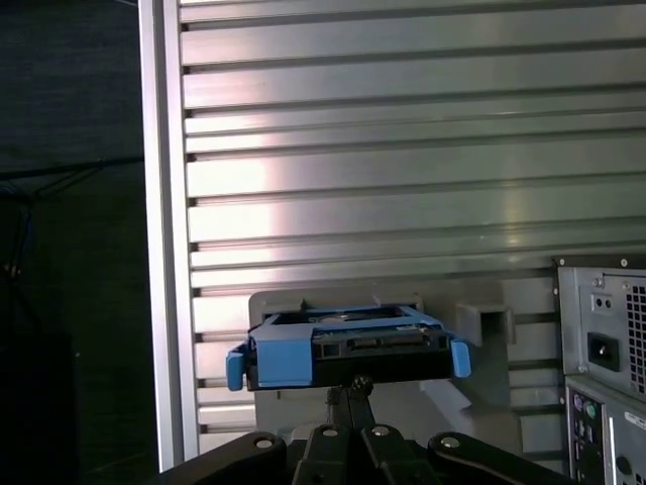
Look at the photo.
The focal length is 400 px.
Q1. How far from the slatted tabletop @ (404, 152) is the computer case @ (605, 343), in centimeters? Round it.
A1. The slatted tabletop @ (404, 152) lies at a distance from the computer case @ (605, 343) of about 22 centimeters.

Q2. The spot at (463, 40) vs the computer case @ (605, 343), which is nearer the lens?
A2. The nearer to the camera, of the spot at (463, 40) and the computer case @ (605, 343), is the computer case @ (605, 343).

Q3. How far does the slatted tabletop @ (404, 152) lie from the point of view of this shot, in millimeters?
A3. The estimated depth of the slatted tabletop @ (404, 152) from the camera is 351 millimeters.

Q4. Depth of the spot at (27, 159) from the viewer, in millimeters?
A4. The distance between the lens and the spot at (27, 159) is 1196 millimeters.

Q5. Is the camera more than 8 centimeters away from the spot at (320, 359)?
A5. Yes

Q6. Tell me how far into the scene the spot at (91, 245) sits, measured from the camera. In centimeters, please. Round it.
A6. The distance from the camera to the spot at (91, 245) is 118 centimeters.

